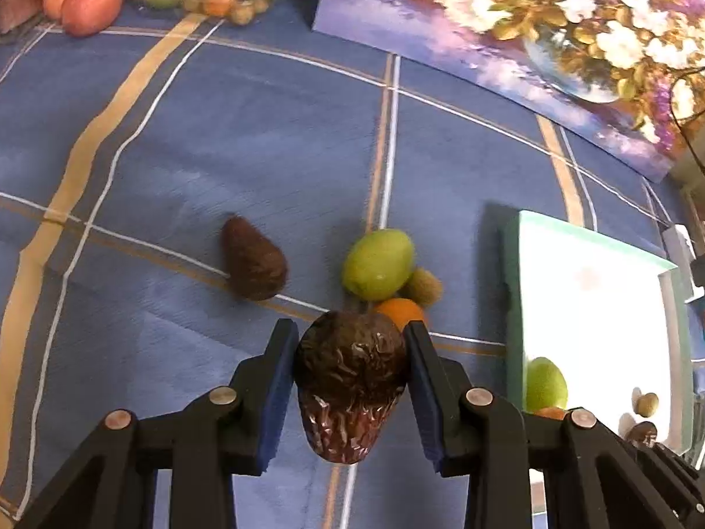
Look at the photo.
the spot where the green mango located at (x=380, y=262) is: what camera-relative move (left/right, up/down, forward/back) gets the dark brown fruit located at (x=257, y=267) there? 2.7 inches right, 0.1 inches up, 0.5 inches forward
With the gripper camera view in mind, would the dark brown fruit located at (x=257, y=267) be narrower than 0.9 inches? No
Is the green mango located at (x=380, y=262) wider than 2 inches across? No
